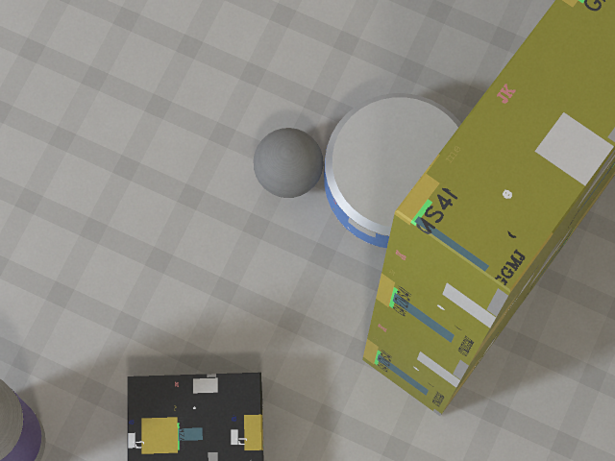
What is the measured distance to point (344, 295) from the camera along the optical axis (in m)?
0.89

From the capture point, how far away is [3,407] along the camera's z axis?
2.534ft

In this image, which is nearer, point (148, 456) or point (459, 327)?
point (459, 327)

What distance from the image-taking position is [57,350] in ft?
2.89

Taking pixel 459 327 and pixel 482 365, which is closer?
pixel 459 327

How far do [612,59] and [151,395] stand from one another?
13.53 inches

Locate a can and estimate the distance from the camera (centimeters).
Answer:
(381, 159), 87.7 centimeters

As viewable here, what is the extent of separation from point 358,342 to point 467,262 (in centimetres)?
29.7

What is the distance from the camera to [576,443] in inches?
34.25

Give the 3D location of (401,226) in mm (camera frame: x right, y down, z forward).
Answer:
(36, -2, 610)

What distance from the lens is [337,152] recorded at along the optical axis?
87.8cm

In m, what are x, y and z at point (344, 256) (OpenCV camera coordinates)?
(0.021, 0.015, 0.898)

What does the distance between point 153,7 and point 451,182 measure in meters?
0.39

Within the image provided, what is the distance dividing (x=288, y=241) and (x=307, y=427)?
0.11 m

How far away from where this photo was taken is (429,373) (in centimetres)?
79.8

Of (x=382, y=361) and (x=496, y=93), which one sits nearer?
(x=496, y=93)

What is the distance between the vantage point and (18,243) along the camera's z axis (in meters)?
0.90

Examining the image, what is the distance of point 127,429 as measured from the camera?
0.84 meters
